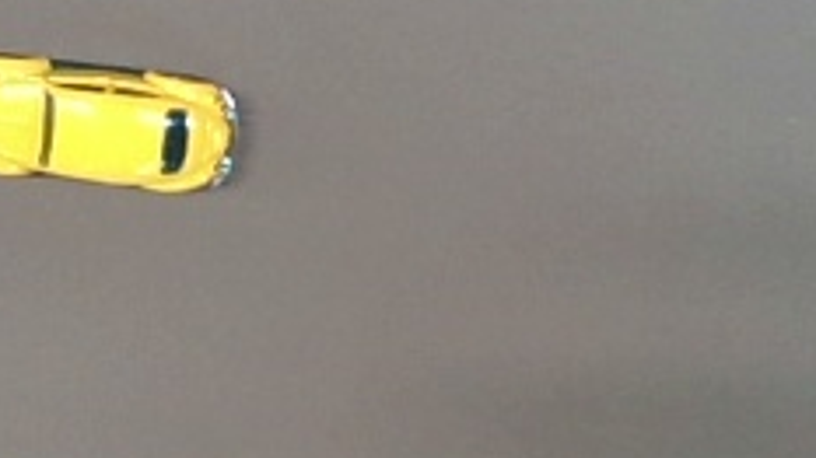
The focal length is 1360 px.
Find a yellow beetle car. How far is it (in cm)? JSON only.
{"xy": [36, 117], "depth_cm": 52.7}
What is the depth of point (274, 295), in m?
0.568
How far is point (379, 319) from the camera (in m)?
0.569
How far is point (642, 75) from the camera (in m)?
0.545
